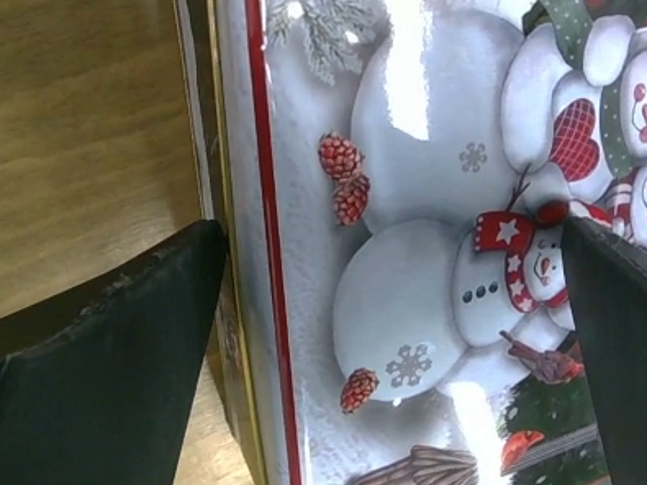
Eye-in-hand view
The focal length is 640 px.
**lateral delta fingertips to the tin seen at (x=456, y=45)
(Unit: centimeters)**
Roughly 1.5 centimeters to the right for the tin seen at (x=456, y=45).

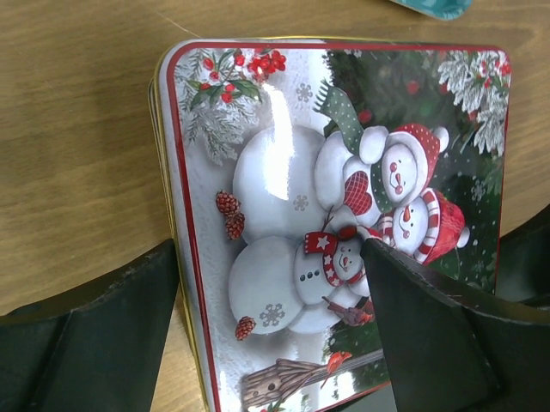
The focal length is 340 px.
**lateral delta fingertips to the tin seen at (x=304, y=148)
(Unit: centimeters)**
Roughly 1.3 centimeters to the right for the tin seen at (x=304, y=148).

